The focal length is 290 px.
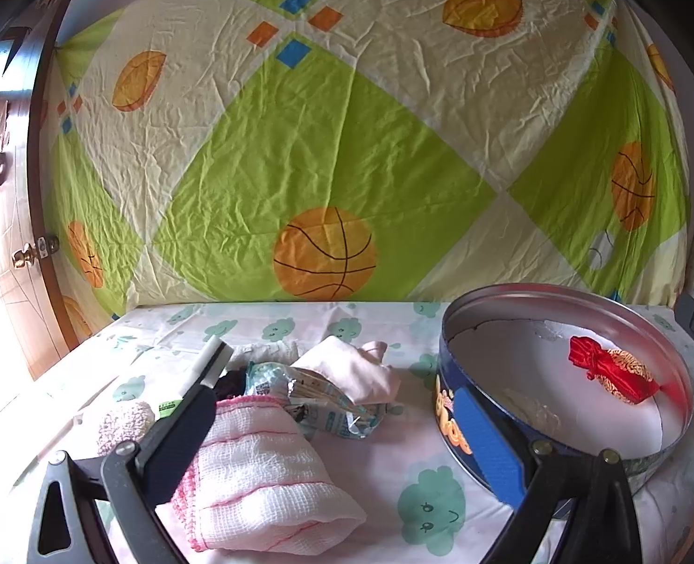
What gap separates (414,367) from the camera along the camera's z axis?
282 millimetres

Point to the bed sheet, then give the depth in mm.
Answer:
(389, 538), 115 mm

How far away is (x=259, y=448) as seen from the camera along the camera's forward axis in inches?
5.83

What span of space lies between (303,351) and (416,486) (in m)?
0.209

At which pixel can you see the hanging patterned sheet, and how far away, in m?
[295, 150], 0.337 m

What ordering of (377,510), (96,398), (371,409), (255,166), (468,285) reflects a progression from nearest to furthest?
1. (377,510)
2. (371,409)
3. (96,398)
4. (255,166)
5. (468,285)

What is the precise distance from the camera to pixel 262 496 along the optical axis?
11.5 cm

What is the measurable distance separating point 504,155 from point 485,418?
0.350 m

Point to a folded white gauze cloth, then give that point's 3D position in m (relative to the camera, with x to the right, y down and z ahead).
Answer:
(258, 477), at (-0.049, 0.108, 0.127)

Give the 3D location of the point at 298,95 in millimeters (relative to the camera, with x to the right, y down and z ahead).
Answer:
(-59, -243, 310)

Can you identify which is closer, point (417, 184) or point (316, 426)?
point (316, 426)

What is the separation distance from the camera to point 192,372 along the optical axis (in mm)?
214

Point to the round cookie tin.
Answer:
[454,421]

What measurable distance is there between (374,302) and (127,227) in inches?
18.21

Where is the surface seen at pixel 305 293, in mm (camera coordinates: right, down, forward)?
(-62, 17, 429)

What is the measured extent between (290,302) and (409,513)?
356 millimetres

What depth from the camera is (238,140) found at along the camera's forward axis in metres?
0.338

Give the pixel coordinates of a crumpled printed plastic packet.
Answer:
(323, 407)

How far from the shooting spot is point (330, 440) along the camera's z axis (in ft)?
0.644

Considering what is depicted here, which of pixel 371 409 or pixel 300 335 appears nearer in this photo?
pixel 371 409

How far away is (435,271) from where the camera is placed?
40.2 cm

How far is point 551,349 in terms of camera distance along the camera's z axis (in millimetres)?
265
